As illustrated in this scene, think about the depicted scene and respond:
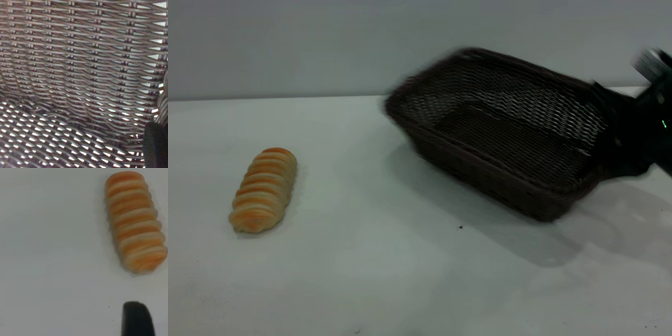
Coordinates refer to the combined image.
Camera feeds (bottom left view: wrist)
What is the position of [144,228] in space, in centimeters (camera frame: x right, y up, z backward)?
(7.8, 3.0, -50.1)

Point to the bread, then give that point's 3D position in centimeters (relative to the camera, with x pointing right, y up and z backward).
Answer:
(135, 220), at (6.8, 4.2, -50.8)

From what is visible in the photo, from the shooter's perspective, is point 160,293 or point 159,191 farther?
point 159,191

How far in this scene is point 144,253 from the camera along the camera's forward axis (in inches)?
19.31

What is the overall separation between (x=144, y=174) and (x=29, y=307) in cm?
25.9

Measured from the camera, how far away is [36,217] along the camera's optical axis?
0.555 meters

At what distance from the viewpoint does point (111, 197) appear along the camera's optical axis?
21.02 inches

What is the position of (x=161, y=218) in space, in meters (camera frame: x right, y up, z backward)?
(0.110, 0.048, -0.552)

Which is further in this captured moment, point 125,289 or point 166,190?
point 166,190

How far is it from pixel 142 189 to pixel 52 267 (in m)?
0.162

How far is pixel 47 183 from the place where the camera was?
0.577 meters

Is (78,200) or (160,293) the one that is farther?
(78,200)

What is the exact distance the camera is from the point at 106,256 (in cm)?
53.1

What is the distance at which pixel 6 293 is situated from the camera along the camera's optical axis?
512mm

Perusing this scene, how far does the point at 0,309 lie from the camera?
50.5 cm

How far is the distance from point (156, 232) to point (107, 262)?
0.258 ft

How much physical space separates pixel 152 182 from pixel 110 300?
19.2 cm

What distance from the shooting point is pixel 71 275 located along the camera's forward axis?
52.1 cm
